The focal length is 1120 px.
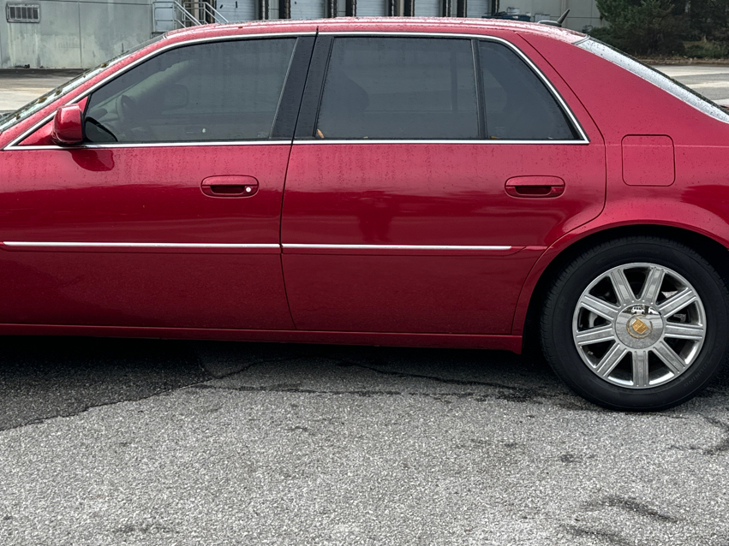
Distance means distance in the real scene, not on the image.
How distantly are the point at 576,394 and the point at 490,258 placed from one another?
675 mm

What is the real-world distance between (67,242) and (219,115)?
2.59 feet

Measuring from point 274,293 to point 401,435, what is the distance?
0.76m

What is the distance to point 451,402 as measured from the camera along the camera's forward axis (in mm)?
4496

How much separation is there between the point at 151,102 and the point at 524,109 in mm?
1482

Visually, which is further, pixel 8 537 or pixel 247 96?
pixel 247 96

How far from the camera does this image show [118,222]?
4351 mm

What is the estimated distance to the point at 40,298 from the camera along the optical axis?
4473mm

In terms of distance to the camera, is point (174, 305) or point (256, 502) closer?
point (256, 502)

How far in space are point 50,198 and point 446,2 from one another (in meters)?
39.8

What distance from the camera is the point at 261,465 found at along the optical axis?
12.5ft

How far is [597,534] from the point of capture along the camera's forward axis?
3.36 meters

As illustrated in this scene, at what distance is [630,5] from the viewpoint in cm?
4126

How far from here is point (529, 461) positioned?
3.90m

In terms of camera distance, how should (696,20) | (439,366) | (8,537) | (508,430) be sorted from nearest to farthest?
(8,537) < (508,430) < (439,366) < (696,20)

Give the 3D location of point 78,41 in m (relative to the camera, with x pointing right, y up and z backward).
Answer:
(-8.19, 6.64, -31.48)

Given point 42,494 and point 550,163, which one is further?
point 550,163

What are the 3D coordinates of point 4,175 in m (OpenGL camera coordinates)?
(-1.43, 0.39, -4.38)

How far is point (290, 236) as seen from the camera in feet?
14.2

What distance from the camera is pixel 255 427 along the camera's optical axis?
4159 millimetres

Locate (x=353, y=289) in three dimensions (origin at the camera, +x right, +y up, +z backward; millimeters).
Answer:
(-45, -64, -4379)

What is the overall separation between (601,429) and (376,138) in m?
1.39

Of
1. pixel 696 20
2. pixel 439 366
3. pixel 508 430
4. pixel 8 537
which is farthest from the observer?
pixel 696 20
